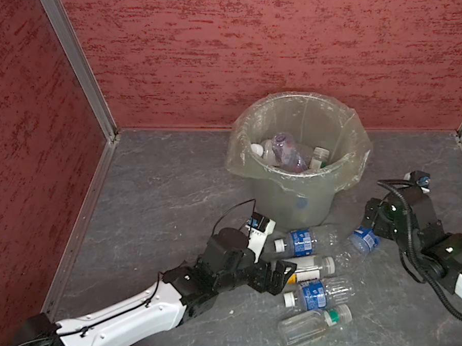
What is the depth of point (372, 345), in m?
0.82
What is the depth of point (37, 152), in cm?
89.5
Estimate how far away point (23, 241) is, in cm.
85.0
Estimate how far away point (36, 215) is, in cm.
89.3
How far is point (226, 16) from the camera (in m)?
0.95
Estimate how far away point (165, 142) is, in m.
1.22
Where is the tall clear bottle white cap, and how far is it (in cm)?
(286, 152), 91.3 cm
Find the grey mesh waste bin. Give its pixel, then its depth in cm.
(301, 149), 100.0 cm
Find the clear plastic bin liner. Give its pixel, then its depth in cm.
(297, 137), 101.6 cm
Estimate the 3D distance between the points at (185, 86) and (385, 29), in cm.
59.2
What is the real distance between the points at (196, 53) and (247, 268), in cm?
62.6
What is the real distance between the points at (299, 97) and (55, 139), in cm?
64.4
